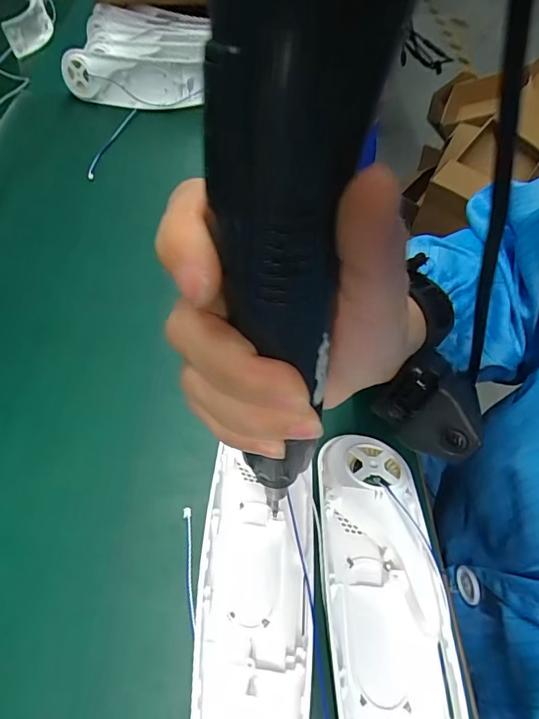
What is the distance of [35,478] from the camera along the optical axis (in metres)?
0.26

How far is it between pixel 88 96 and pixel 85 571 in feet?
1.59

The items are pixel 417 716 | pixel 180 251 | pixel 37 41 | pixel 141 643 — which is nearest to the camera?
pixel 180 251

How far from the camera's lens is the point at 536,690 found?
195 mm

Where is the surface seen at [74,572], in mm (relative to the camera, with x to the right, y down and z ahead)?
(-106, 116, 239)

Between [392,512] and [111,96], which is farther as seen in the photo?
[111,96]

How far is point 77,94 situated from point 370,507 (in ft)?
1.71

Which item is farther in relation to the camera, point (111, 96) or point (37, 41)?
point (37, 41)

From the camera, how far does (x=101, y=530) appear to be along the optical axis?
0.826 ft

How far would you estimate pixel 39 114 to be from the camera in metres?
0.45

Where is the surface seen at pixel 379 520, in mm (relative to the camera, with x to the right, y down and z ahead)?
(54, 80, 228)

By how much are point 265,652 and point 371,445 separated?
11.7 cm

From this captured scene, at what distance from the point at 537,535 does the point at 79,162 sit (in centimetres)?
46.4

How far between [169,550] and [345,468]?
107 millimetres

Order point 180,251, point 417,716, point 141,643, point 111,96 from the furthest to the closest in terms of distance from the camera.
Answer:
point 111,96
point 141,643
point 417,716
point 180,251

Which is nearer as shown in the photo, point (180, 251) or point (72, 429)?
point (180, 251)

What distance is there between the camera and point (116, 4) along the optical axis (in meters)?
0.49

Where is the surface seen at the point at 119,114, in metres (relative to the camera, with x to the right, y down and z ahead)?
(-0.167, -0.272, 0.474)

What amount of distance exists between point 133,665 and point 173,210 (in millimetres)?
220

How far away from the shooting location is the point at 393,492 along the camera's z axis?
0.24 metres

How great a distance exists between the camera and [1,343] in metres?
0.32

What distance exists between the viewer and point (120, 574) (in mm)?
240

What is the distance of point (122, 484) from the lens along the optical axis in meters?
0.27
